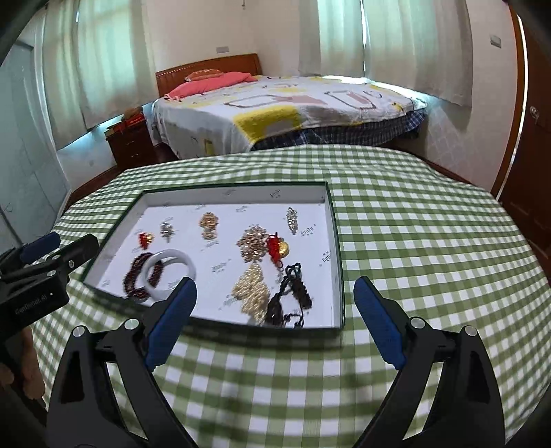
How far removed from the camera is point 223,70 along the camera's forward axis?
207.5 centimetres

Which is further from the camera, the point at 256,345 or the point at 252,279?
the point at 252,279

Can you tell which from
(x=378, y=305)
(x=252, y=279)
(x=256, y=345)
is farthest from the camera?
(x=252, y=279)

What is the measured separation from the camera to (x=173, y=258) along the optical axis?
256mm

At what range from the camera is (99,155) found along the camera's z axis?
170.9 centimetres

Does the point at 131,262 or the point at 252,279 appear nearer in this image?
the point at 252,279

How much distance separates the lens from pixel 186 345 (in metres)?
0.171

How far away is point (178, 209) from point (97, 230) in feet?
0.673

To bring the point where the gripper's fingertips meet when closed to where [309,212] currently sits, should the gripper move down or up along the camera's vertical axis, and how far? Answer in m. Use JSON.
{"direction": "up", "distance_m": 0.051}

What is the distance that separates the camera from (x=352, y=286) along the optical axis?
20.9cm

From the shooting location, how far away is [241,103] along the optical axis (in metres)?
0.699

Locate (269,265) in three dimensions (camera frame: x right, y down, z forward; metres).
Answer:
(-0.007, 0.049, 0.240)

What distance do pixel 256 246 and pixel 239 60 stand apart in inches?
111.83

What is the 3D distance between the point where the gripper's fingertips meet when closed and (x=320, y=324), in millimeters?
88

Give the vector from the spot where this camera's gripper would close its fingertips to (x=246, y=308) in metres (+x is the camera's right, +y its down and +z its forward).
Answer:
(-0.030, 0.047, 0.065)

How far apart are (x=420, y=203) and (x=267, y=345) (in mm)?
320

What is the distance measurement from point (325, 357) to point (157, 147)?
8.230 feet

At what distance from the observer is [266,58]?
2.130m

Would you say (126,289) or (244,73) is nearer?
(126,289)

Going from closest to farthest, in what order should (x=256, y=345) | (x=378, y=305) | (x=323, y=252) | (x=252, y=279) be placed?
(x=378, y=305), (x=256, y=345), (x=252, y=279), (x=323, y=252)

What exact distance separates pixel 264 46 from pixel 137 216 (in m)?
2.812

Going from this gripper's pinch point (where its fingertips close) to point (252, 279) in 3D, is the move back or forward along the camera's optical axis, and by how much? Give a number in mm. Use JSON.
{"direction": "forward", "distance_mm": 82}

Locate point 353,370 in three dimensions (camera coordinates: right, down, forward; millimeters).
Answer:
(67, 129, 143)

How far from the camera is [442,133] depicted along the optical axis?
3.594ft

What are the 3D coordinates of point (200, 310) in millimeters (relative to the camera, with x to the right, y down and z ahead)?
(-79, 93, 200)

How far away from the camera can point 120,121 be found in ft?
5.282

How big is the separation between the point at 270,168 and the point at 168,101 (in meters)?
1.921
